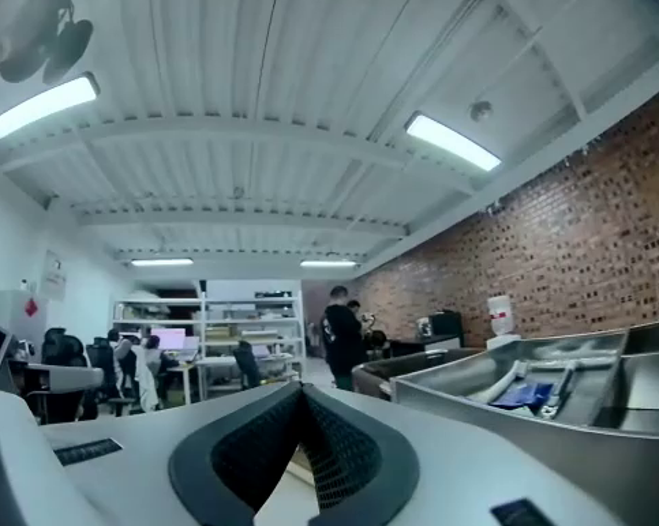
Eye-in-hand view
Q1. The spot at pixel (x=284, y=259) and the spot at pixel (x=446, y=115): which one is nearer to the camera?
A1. It's the spot at pixel (x=446, y=115).

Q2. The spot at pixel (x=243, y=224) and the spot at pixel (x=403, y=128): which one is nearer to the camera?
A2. It's the spot at pixel (x=403, y=128).

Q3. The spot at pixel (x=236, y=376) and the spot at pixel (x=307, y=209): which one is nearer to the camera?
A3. It's the spot at pixel (x=307, y=209).

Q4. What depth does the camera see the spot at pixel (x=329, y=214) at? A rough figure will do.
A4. That's 423 cm.

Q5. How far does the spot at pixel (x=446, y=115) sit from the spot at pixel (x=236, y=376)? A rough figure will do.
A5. That's roughly 751 cm.

